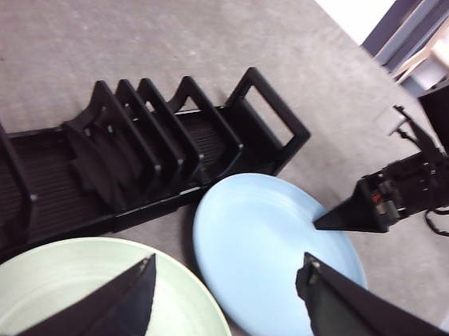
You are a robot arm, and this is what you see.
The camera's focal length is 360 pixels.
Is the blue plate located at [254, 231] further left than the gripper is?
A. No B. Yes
A. No
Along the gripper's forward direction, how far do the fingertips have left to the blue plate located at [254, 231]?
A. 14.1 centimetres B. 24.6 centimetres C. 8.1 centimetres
B. 24.6 centimetres
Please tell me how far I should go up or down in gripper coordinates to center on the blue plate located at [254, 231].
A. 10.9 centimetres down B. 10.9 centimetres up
A. 10.9 centimetres down
